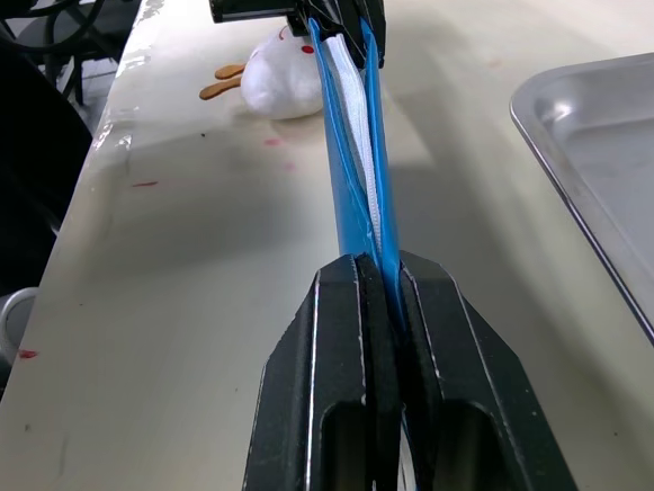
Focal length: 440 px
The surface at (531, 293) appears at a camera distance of 18 centimeters.
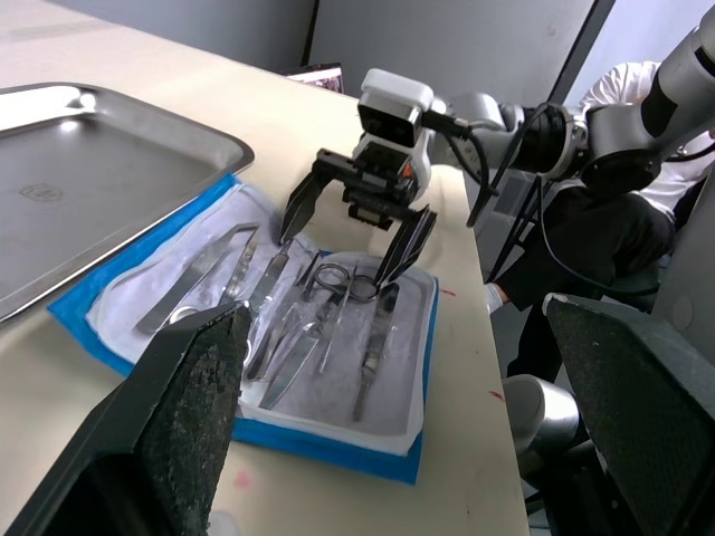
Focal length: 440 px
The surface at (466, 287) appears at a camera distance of 35 centimeters.
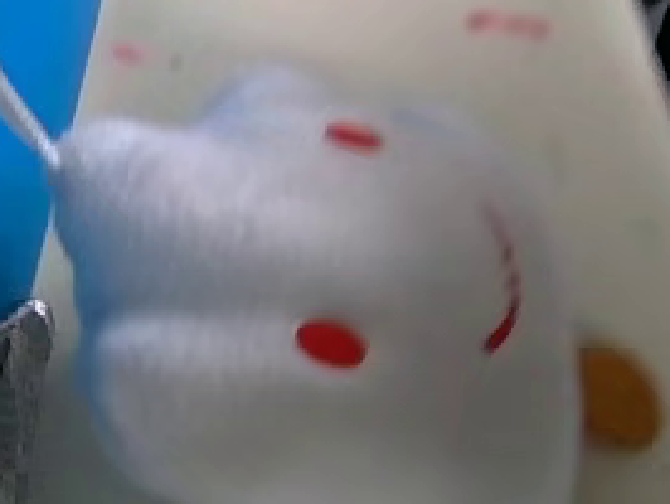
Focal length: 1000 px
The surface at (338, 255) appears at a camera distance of 11 centimeters.
